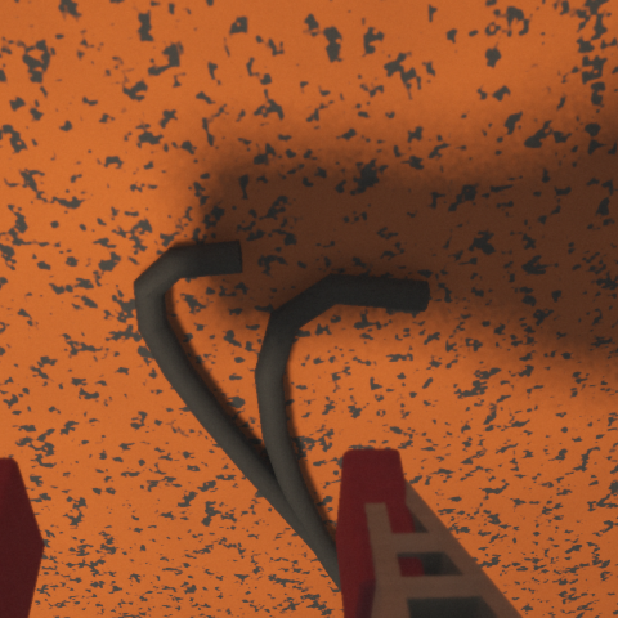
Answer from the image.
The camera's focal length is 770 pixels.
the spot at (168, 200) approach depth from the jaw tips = 7 cm
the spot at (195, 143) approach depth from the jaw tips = 7 cm
